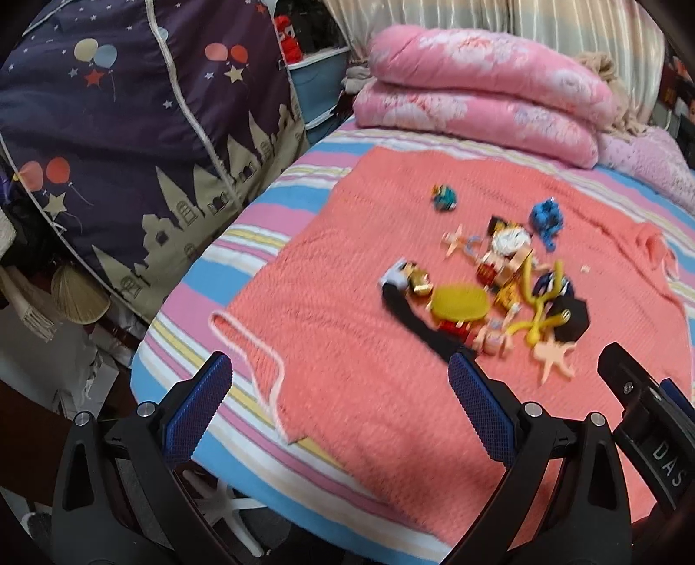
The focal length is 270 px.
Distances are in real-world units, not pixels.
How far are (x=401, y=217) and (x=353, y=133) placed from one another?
0.419 metres

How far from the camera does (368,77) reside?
1.096 meters

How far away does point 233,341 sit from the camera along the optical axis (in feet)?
1.121

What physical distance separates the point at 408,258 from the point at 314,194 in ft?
0.804

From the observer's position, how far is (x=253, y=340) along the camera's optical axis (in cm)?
33.7

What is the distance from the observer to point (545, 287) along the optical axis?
0.302 meters

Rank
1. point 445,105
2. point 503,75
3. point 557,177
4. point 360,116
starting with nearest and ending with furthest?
point 503,75
point 557,177
point 445,105
point 360,116

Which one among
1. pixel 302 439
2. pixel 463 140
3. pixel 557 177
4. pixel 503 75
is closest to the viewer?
pixel 302 439

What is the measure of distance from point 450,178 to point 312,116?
1.167 metres

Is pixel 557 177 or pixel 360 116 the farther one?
pixel 360 116

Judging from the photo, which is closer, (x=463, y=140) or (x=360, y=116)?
(x=463, y=140)

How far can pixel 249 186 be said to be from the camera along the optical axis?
3.463ft

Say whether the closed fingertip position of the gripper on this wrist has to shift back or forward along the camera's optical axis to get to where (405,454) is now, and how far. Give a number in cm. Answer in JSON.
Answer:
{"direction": "forward", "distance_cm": 8.4}

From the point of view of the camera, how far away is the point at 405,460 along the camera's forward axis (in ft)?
0.689

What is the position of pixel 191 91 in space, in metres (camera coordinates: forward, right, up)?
(0.659, -0.536, 0.662)

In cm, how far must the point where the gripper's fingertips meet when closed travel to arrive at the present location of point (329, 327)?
20.8

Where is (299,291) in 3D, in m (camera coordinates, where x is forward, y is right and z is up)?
(0.374, -0.061, -0.017)

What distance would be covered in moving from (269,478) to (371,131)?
810mm

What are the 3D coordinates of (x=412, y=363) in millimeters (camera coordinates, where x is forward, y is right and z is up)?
(284, 77, -93)

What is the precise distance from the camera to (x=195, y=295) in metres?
0.418

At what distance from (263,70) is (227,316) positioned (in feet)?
3.634

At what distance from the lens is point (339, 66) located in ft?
4.089

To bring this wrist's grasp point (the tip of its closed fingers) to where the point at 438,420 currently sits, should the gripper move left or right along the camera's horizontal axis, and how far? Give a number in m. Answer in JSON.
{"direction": "right", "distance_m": 0.096}

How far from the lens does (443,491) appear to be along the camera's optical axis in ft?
0.593

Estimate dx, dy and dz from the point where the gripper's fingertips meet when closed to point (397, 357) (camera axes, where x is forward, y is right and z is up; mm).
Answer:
(162, 61, -53)

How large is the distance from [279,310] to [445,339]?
8.54 inches

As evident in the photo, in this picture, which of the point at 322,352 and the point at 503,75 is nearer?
the point at 322,352
